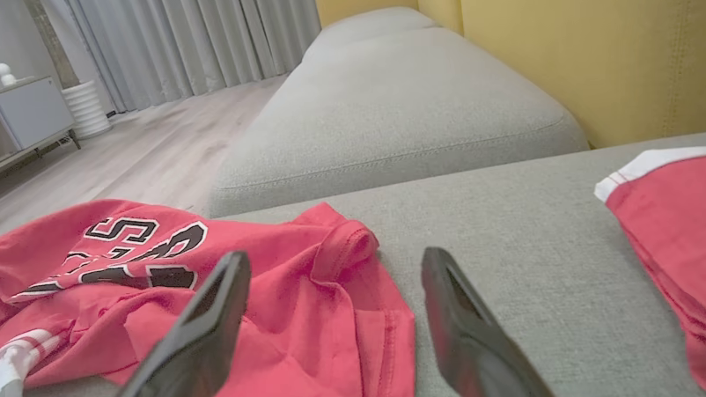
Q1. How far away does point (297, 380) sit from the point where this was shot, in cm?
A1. Somewhere near 19.0 cm.

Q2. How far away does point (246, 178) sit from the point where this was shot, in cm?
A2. Somewhere near 66.3 cm.

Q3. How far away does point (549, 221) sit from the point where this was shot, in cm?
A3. Somewhere near 29.8 cm.

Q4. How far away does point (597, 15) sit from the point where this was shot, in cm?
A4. Somewhere near 60.5 cm.

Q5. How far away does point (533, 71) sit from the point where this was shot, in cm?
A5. Somewhere near 87.6 cm.

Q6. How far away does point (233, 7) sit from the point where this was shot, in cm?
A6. Somewhere near 350.1 cm.

